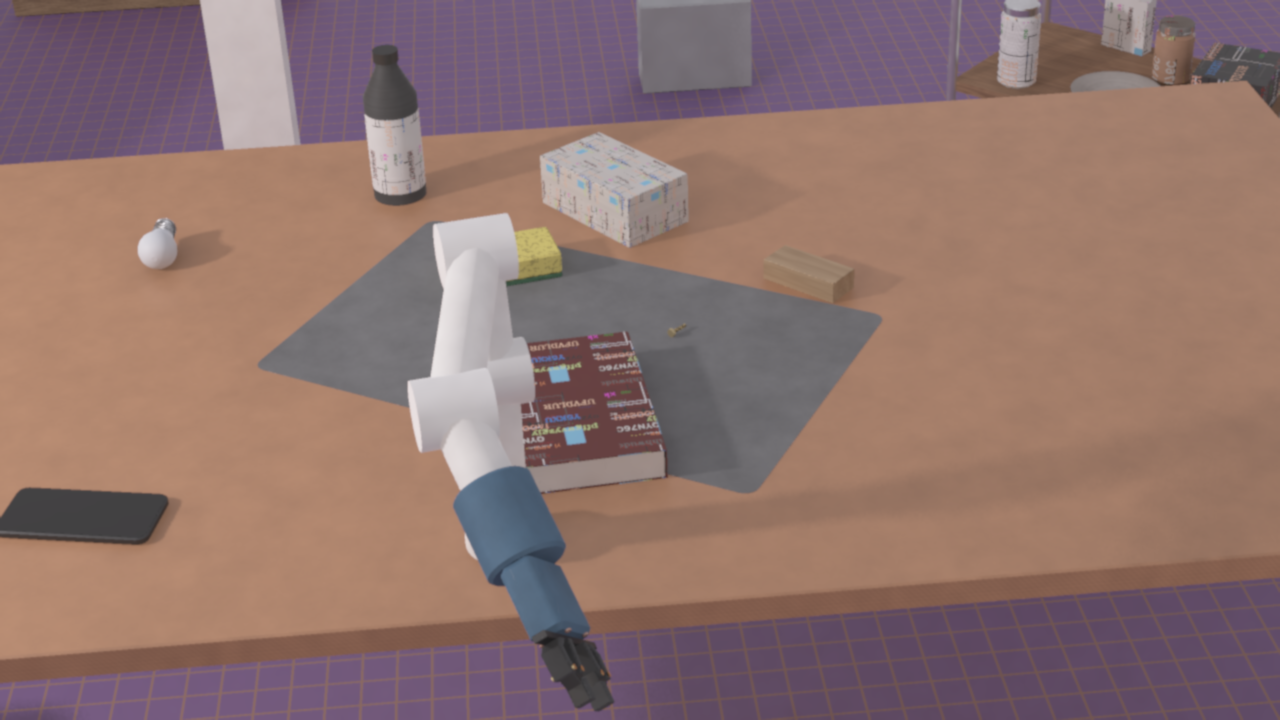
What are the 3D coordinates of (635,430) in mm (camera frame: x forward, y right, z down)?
(1847, -4, 67)

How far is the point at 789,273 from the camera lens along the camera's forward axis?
212.2 centimetres

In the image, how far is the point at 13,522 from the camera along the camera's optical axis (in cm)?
179.6

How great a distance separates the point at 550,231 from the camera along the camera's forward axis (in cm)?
226.1

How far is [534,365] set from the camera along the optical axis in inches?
76.82

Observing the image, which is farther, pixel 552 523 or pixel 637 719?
pixel 637 719

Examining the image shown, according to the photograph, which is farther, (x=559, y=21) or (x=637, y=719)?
(x=559, y=21)

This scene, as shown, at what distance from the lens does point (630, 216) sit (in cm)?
220.0

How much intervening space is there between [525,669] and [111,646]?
1.215m

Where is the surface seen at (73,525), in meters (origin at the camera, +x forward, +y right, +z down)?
(1.789, -0.521, 0.152)

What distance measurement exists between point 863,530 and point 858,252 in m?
0.519

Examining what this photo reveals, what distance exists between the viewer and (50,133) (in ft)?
14.544

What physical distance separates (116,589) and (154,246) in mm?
578

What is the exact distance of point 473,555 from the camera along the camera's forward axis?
1.734 meters

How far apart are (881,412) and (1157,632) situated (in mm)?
1114

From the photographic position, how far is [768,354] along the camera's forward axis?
2.016 meters

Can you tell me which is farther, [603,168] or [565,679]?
[603,168]

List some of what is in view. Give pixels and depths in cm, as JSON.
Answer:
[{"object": "phone", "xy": [82, 515], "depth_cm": 180.2}, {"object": "bulb", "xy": [159, 245], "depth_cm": 218.8}]
